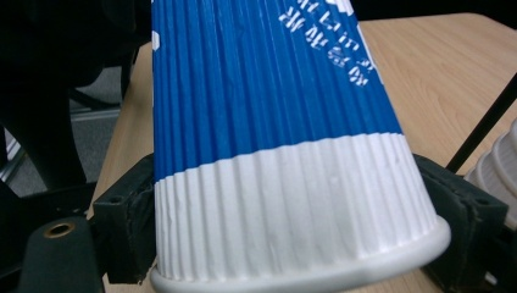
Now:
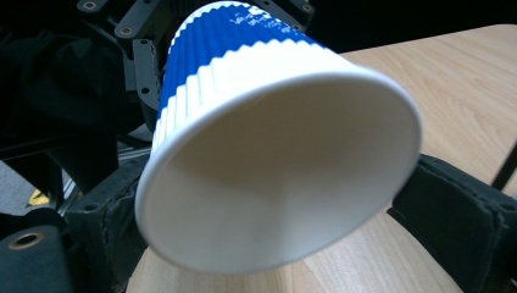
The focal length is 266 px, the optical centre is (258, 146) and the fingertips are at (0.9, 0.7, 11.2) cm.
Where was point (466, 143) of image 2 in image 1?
[428, 124]
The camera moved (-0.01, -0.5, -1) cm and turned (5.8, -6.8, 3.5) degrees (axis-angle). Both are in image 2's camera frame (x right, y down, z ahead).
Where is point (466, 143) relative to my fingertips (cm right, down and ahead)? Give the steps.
Same point in image 1: (428, 124)
Lens distortion: small
Corrected for the turn = (428, 124) rotated by (-5.8, 6.8, -3.5) degrees = (474, 138)
Parallax in x = 474 - 466 = 8 px, too small to triangulate
Depth by eye ≈ 26.1 cm
Right of the camera ≈ 20.7 cm
Down from the camera ≈ -0.3 cm
Offset = (right, down, depth) - fingertips = (20.7, -0.3, 26.1) - (0.9, 0.7, 11.2) = (19.8, -1.0, 14.9) cm
Would closing now pinch that exact spot? no
